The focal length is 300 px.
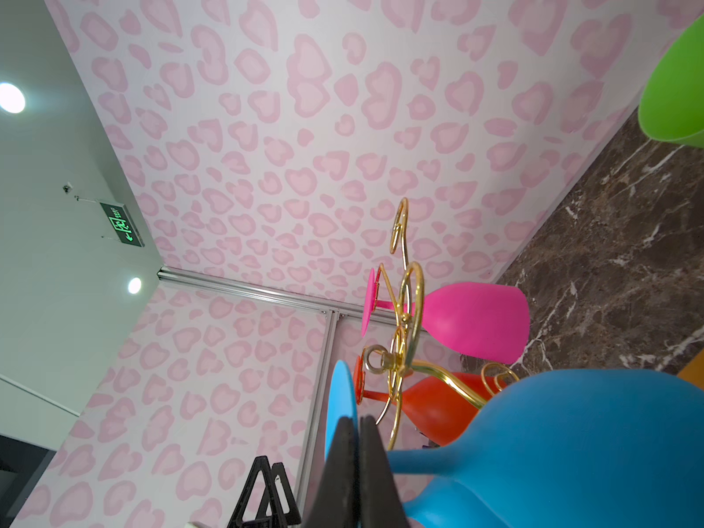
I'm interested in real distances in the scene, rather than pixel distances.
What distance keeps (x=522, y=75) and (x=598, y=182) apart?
0.654 ft

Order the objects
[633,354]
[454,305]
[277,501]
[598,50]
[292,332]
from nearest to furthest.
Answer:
[454,305] → [277,501] → [633,354] → [598,50] → [292,332]

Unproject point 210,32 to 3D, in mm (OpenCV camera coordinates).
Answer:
(-230, -353, 485)

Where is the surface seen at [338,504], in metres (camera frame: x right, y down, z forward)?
(-0.003, 0.047, 0.061)

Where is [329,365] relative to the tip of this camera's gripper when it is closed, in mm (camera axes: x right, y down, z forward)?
(-63, 222, 750)

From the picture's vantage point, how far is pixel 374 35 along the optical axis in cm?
45.1

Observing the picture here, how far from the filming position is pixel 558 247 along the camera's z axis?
53.5cm

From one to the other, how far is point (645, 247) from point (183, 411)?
3.116 feet

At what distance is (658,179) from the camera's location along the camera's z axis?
0.374m

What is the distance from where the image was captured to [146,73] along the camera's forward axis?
54.5 cm

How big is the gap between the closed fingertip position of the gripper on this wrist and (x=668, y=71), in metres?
0.332

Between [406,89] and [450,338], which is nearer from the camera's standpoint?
[450,338]

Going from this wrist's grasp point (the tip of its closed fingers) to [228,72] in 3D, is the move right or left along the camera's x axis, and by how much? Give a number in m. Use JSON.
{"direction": "left", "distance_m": 0.218}

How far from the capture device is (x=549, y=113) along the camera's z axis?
485 millimetres

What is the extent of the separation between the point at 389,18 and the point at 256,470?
1.975ft

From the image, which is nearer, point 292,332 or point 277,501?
point 277,501

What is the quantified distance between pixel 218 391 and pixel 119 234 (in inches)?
69.53

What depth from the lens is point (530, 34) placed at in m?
0.420

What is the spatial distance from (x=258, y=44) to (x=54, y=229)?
2.007 meters

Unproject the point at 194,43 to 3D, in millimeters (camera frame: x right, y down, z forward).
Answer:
(-265, -347, 500)

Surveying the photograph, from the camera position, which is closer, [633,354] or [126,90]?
[633,354]

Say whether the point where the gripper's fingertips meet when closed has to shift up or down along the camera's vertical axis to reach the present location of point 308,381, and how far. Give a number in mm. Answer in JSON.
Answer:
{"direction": "down", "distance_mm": 256}

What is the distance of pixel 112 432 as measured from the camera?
0.697 m

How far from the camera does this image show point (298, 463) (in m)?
0.704

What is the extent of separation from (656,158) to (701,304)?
0.617 feet

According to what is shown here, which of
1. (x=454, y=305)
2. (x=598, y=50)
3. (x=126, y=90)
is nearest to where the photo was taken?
(x=454, y=305)

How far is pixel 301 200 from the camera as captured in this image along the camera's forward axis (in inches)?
27.37
